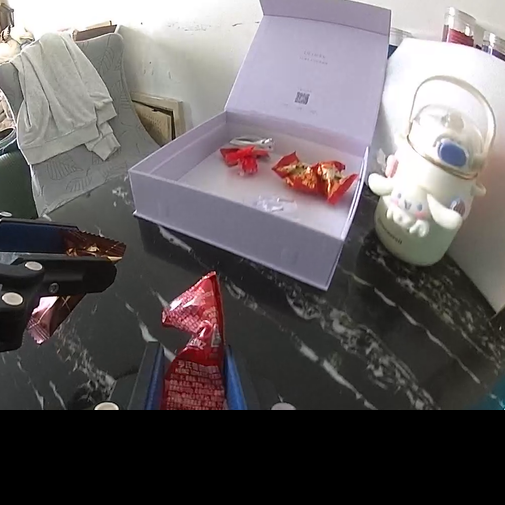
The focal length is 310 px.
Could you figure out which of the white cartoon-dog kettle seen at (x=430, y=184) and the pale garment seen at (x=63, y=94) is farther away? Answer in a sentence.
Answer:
Of the white cartoon-dog kettle seen at (x=430, y=184) and the pale garment seen at (x=63, y=94), the one farther from the camera is the pale garment.
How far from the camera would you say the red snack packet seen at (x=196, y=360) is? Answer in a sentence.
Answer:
The camera is separated from the red snack packet seen at (x=196, y=360) by 10.3 cm.
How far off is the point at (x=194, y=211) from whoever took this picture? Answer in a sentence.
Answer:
Looking through the camera, the point at (x=194, y=211) is about 29.4 cm away.
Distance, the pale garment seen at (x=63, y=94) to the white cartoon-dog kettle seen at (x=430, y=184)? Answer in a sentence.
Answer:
Measured in 3D, the distance from the pale garment seen at (x=63, y=94) to the white cartoon-dog kettle seen at (x=430, y=184) is 96.0 cm.
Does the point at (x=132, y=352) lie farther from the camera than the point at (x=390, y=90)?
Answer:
No.
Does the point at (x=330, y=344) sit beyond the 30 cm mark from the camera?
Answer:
No.
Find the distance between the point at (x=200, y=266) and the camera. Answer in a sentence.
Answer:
The picture puts the point at (x=200, y=266) at a depth of 28.2 cm.
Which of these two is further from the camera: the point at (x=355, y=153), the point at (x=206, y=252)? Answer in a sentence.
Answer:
Out of the point at (x=355, y=153) and the point at (x=206, y=252), the one further from the camera is the point at (x=355, y=153).
